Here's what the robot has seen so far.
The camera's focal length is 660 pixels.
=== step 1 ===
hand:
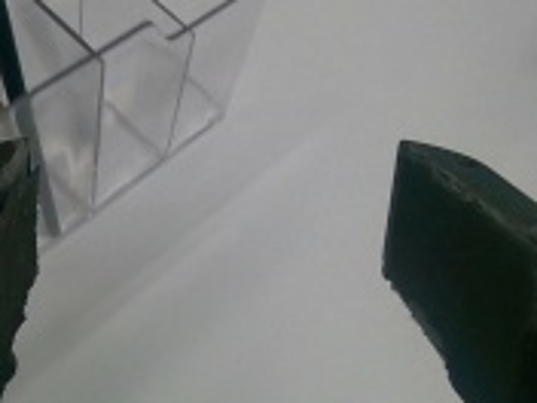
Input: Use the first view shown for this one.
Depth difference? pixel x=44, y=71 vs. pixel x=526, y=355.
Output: 133 mm
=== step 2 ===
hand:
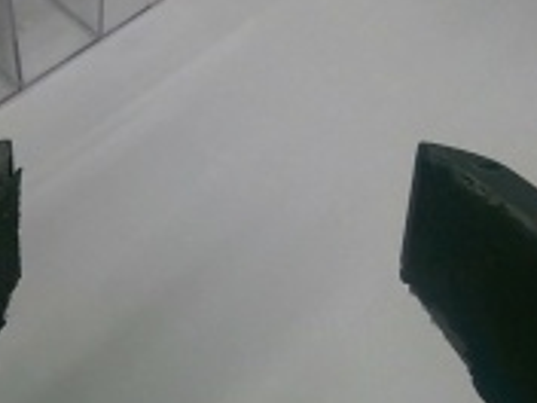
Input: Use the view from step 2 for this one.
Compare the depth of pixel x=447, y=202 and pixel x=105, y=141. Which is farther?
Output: Pixel x=105, y=141
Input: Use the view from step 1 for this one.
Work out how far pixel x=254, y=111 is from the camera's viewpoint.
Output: 313 mm
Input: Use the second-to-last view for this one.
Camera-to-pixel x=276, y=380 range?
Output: 254 mm
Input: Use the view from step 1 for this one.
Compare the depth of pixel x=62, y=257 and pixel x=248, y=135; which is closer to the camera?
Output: Pixel x=62, y=257
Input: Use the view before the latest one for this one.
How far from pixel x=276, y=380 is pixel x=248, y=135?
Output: 109 mm
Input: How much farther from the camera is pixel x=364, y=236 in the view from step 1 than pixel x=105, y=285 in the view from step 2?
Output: 76 mm
